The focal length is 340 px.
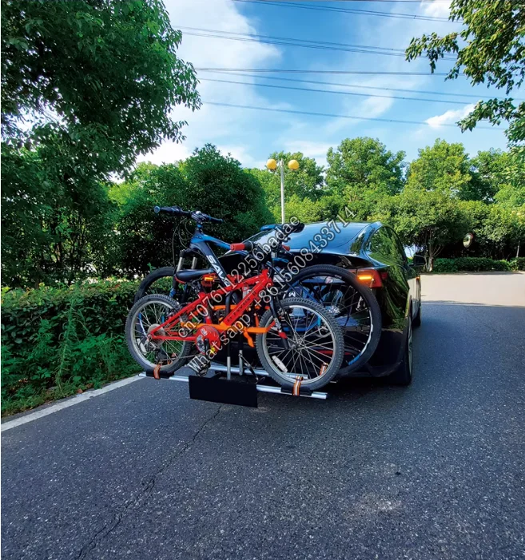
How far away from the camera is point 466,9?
6195 mm

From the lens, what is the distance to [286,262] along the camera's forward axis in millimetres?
2652

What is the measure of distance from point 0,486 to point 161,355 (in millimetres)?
1266

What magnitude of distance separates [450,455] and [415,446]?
20 centimetres

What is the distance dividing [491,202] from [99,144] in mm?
45828

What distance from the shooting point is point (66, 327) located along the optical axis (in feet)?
11.7

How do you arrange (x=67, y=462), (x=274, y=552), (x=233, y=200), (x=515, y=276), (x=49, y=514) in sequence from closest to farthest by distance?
(x=274, y=552) → (x=49, y=514) → (x=67, y=462) → (x=233, y=200) → (x=515, y=276)

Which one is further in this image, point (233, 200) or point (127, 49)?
point (233, 200)

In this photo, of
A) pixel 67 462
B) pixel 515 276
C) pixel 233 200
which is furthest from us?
pixel 515 276

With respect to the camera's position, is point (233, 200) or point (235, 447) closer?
point (235, 447)

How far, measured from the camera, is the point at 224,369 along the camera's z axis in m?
2.56

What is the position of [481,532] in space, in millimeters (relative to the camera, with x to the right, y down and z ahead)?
(989, 1141, 1525)

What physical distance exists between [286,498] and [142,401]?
5.77 ft

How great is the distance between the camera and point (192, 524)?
5.32ft

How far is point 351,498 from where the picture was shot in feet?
5.79

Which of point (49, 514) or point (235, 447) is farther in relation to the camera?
point (235, 447)

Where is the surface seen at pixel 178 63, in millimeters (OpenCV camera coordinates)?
(-1176, -3036, 4734)

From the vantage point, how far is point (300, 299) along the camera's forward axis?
2.34 m

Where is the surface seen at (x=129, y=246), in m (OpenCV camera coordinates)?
(-3.02, -0.76, 7.68)

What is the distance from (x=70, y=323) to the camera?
3.55 meters

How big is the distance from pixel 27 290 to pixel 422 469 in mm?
4722

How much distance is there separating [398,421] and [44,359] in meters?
3.40

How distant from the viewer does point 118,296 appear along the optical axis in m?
4.23
